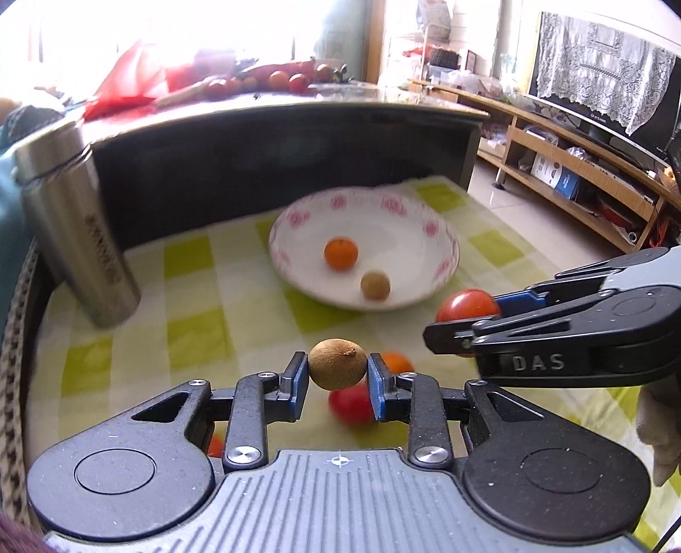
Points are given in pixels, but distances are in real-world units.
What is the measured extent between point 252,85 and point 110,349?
1.436 feet

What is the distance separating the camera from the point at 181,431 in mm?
63

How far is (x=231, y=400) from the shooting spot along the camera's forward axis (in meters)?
0.092

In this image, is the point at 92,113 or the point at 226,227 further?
the point at 92,113

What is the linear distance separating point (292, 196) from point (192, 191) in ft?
0.405

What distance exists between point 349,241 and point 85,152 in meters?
0.245

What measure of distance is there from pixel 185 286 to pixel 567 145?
1.342 m

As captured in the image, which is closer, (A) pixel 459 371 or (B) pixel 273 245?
(A) pixel 459 371

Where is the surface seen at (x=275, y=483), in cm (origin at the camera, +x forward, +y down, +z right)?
(4.8, 3.5, -1.1)

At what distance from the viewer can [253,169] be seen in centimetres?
33.1

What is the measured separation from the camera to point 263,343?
245 millimetres

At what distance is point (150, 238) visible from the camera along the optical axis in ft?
1.069

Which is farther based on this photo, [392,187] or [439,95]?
[439,95]

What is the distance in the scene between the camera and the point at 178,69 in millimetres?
412

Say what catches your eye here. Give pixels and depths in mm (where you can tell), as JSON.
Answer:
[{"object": "orange fruit", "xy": [396, 364]}, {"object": "red tomato", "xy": [351, 404], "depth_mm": 189}, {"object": "small brown fruit", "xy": [337, 369], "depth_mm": 138}, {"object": "steel flask", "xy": [75, 226], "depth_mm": 174}]

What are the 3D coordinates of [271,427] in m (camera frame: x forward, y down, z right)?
(0.194, 0.094, -0.045)

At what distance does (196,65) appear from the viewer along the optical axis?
482mm

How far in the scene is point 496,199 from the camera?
1191 millimetres
